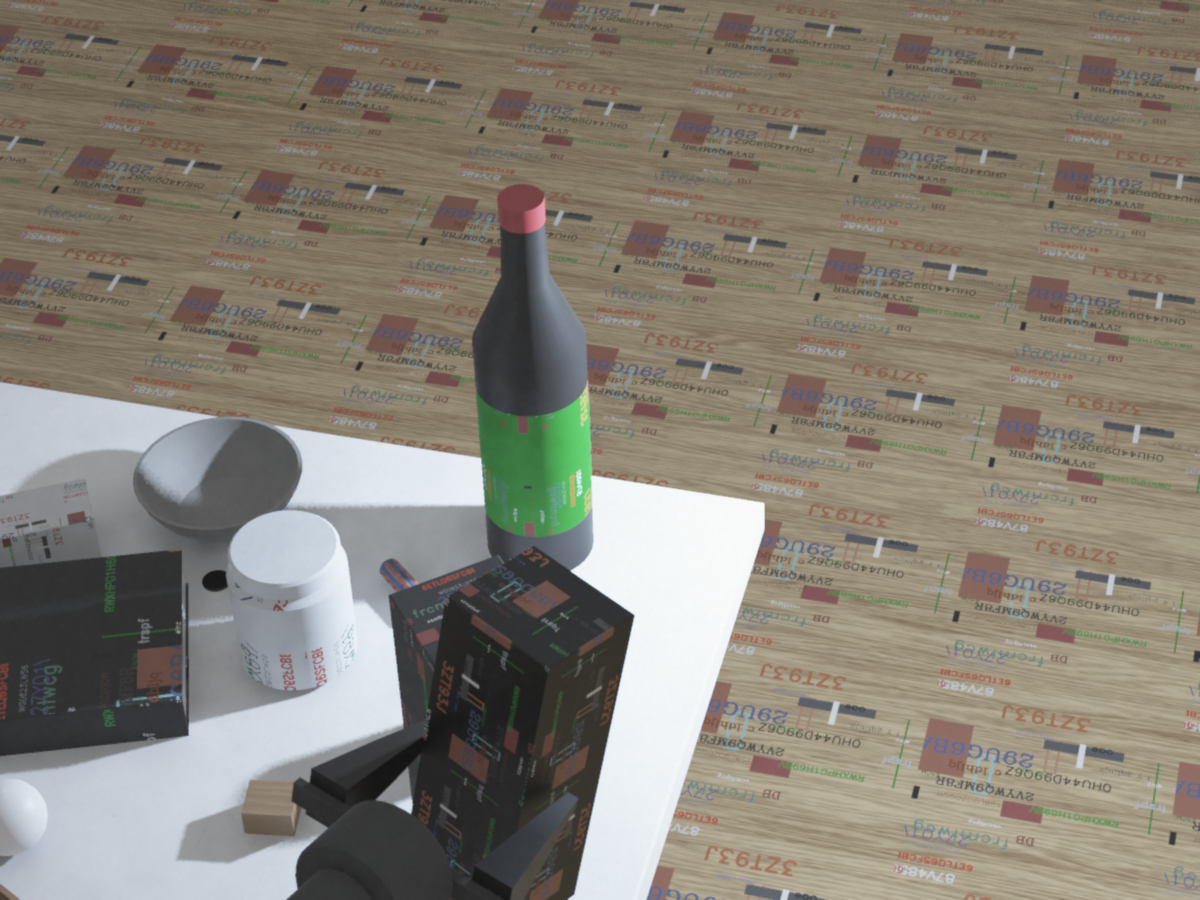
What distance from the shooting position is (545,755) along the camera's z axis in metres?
1.27

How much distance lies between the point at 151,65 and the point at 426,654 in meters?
2.25

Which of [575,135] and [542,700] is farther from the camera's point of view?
[575,135]

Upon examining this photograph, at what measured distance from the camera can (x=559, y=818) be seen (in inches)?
50.27

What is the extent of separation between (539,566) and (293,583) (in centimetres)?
44.2

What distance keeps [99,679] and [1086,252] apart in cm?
179.1

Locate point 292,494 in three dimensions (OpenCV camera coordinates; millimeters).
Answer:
(-218, 32, 1852)

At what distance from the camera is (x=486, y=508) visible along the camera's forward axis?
182.3 cm

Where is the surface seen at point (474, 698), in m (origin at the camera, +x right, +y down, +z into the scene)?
(-0.061, 0.121, 1.270)

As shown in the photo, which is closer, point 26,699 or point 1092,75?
point 26,699

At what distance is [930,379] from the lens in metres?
3.03

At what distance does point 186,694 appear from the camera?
5.765 ft

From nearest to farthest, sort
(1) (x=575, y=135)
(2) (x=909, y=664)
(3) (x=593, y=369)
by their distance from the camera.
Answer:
(2) (x=909, y=664), (3) (x=593, y=369), (1) (x=575, y=135)

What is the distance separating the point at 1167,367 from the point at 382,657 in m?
1.51

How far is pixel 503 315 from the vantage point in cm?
170.2

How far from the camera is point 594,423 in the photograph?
299.2 centimetres

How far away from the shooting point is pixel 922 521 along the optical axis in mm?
2854
